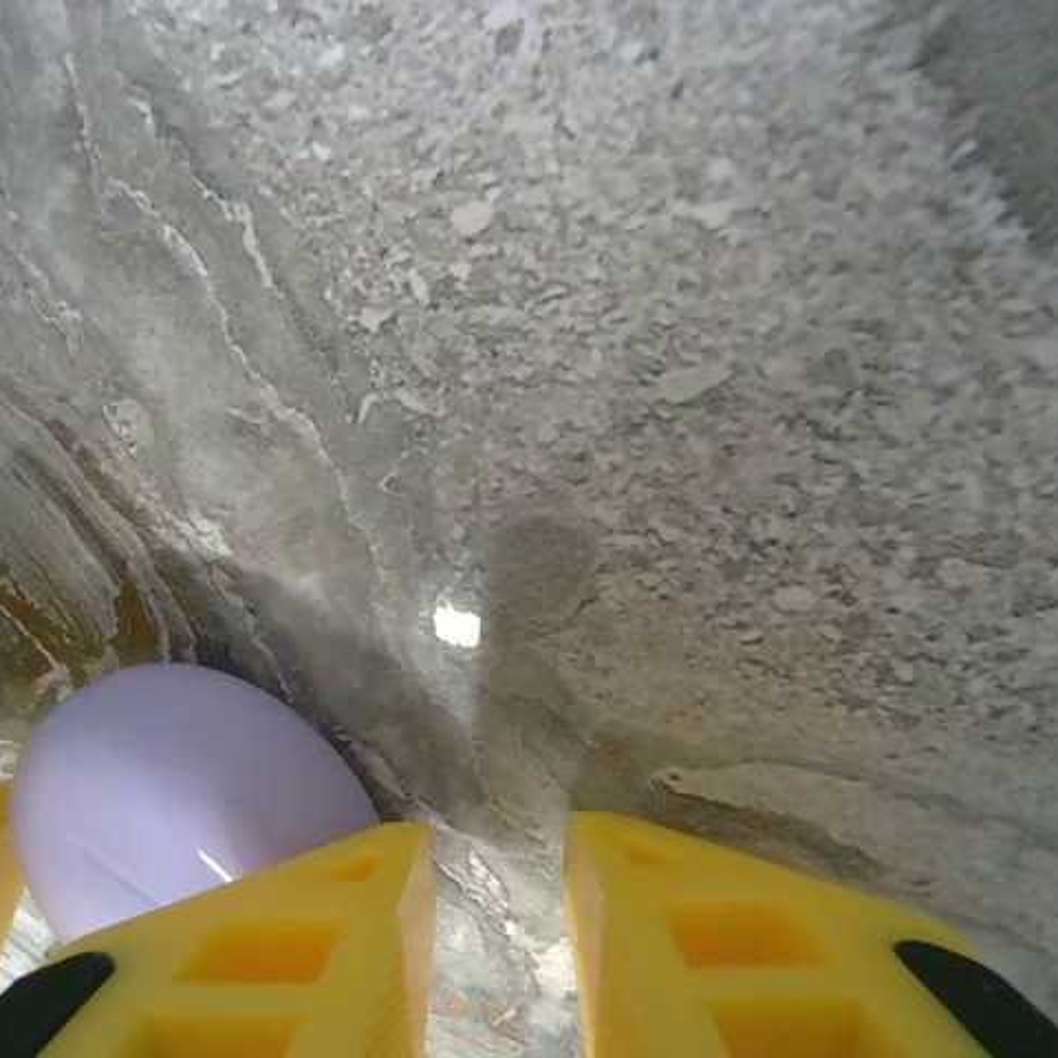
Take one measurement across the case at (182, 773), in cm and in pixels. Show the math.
Physical span ≈ 3.8 cm
Edge pixels: (15, 836), (310, 725)
Apparent span = sqrt((310 - 15)^2 + (836 - 725)^2) = 315 px
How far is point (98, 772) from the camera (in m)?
0.093
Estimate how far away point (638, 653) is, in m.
0.081
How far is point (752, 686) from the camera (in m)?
0.078
